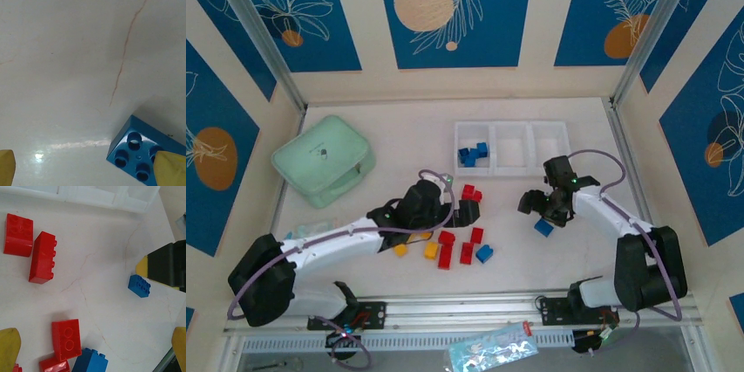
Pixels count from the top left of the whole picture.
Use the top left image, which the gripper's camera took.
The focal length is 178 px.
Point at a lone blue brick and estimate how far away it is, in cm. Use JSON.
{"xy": [148, 156], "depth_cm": 10.9}
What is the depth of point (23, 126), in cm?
15.9
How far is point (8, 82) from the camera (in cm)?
14.9
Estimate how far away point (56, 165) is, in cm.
16.0
